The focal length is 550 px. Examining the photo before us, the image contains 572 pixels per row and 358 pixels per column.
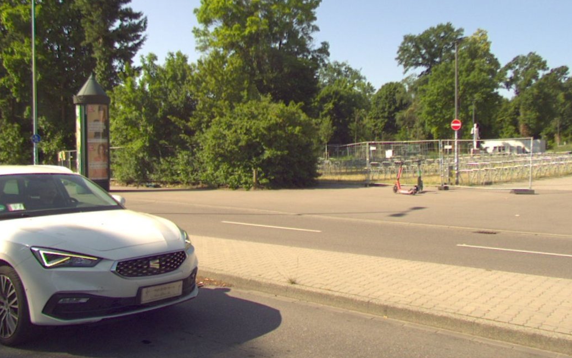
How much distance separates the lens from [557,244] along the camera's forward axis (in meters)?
10.6

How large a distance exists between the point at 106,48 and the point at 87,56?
5.59 m

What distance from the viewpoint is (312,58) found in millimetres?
53742

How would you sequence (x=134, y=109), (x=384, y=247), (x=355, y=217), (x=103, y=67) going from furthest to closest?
(x=103, y=67)
(x=134, y=109)
(x=355, y=217)
(x=384, y=247)

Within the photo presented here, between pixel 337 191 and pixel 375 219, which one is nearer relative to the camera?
pixel 375 219

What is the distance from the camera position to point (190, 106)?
1117 inches

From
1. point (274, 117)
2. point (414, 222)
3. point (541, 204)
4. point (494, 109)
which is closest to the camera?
point (414, 222)

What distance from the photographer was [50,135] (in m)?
39.4

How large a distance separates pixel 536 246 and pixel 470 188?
1346cm

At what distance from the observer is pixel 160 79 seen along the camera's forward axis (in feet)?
94.8

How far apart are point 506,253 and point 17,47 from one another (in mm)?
39080

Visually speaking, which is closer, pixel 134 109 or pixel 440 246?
pixel 440 246

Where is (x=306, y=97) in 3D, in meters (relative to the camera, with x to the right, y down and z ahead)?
(1.92, -7.79, 54.23)

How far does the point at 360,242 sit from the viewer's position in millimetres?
10373

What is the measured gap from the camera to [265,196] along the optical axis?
22158 mm

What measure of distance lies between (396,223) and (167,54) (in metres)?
18.1

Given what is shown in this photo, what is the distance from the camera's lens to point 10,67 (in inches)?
1466

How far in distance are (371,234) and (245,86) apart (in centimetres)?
1727

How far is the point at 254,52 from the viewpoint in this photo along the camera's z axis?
48.3m

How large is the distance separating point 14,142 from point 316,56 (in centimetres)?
2880

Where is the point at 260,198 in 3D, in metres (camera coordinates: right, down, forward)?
(-1.02, 0.74, 21.26)

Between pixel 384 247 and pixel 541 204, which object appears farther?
pixel 541 204

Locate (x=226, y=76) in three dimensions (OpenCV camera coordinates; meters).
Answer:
(-3.01, -5.00, 27.08)
